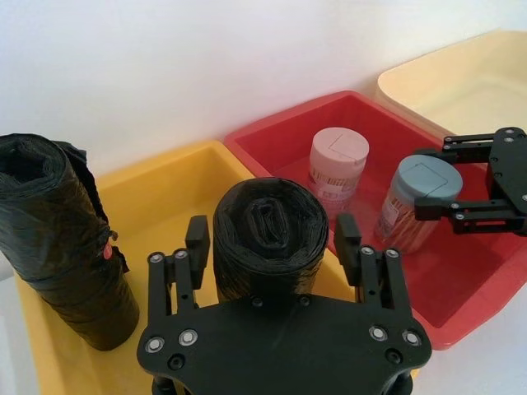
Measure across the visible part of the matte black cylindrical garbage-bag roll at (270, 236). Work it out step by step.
True span ≈ 5.0 cm
Edges: (213, 242), (328, 231)
Span in the image = √((328 − 213)² + (242 − 231)²) = 116 px
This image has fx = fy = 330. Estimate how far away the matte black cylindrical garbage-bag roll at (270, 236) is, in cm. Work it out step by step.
Depth = focal length × true span ÷ span in the image = 330 × 5.0 ÷ 116 = 14.2 cm
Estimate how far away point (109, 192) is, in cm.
26.1
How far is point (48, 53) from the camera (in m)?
0.190
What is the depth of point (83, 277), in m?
0.175
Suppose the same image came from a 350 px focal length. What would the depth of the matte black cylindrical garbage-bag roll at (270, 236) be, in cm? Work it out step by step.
Depth = focal length × true span ÷ span in the image = 350 × 5.0 ÷ 116 = 15.1 cm
